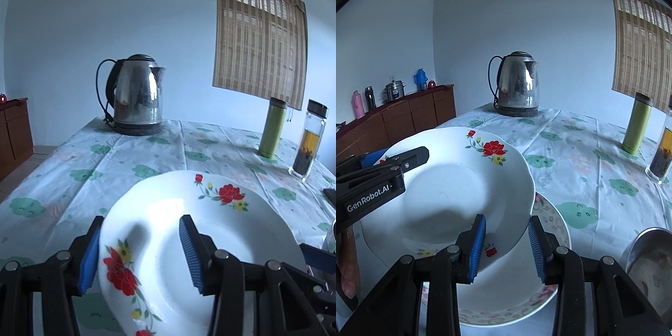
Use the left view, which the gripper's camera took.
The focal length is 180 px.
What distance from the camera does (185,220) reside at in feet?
0.37

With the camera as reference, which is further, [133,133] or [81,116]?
[81,116]

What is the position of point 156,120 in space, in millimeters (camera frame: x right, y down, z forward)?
(-34, -149, 563)

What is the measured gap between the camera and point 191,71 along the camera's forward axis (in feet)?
5.22

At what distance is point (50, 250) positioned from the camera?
0.552 feet

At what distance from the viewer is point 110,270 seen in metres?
0.08

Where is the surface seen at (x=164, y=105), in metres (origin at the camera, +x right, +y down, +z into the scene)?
(-0.025, -0.629, 1.763)

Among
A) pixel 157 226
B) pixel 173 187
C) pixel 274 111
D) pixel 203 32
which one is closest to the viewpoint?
pixel 157 226

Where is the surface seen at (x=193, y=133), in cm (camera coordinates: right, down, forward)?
(9.0, -11.6, 61.1)

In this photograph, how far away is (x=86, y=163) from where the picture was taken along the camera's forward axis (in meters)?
0.36

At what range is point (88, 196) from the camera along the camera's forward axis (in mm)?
270

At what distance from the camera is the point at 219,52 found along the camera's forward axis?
1516 millimetres

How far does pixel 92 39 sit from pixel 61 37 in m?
0.39

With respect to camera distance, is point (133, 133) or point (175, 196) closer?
point (175, 196)

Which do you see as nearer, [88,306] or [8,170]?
[88,306]

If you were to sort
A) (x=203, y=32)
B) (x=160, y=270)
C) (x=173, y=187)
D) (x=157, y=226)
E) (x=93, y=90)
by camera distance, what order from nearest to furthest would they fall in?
(x=160, y=270) → (x=157, y=226) → (x=173, y=187) → (x=203, y=32) → (x=93, y=90)

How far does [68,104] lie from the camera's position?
1.73m

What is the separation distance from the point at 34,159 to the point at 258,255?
7.935 ft

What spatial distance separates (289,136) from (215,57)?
125.7 cm

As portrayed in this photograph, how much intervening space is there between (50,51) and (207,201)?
2214 millimetres

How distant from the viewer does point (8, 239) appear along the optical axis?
159 millimetres

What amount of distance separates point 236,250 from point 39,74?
7.678 ft

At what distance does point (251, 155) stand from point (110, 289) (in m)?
0.53
